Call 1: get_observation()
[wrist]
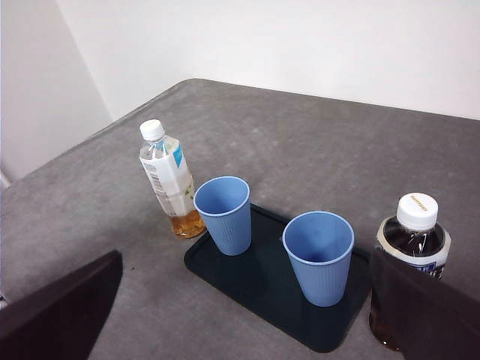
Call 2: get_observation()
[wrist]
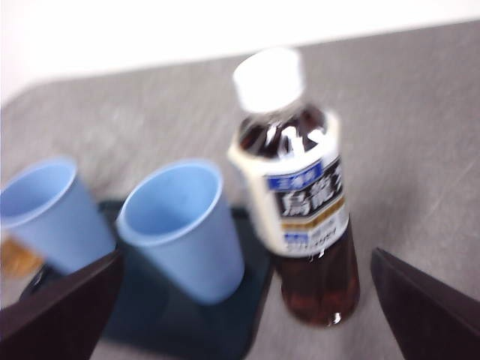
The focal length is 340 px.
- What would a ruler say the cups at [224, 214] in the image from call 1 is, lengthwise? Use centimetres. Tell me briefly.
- around 12.3 centimetres
